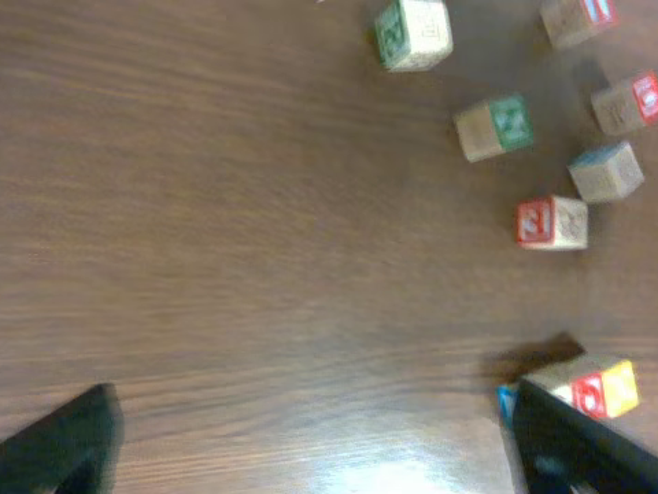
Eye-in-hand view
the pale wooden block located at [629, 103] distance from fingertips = 359 millimetres
